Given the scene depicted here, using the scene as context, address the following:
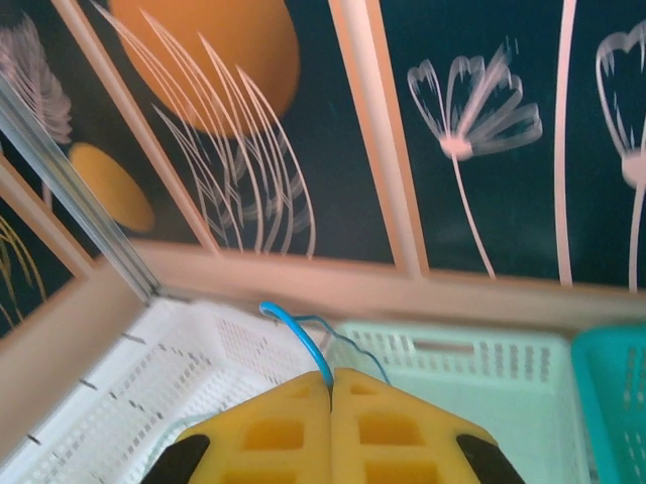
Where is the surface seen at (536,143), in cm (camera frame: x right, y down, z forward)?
(17.9, -8.6, 33.1)

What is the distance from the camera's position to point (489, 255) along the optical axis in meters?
0.430

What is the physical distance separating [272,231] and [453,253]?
0.252 meters

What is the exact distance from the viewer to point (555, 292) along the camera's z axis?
423mm

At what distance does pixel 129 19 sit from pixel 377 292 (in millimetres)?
440

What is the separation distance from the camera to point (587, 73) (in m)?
0.283

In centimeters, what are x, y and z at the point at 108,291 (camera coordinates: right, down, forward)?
(-43.4, 9.3, 80.2)

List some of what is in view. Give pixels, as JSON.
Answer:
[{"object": "blue cable", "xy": [302, 327]}]

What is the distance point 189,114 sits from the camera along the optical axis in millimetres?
485

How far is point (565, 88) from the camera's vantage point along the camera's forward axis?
295 mm

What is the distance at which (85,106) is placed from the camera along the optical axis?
0.564 metres

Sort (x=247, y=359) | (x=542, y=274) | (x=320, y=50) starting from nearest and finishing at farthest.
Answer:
(x=320, y=50) → (x=542, y=274) → (x=247, y=359)

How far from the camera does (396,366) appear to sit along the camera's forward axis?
50.5cm

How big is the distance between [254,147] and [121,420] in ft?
1.480

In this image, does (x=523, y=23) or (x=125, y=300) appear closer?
(x=523, y=23)

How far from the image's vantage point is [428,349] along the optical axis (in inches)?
18.40

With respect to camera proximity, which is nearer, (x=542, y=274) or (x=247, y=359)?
(x=542, y=274)

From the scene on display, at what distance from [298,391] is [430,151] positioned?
1.113 feet
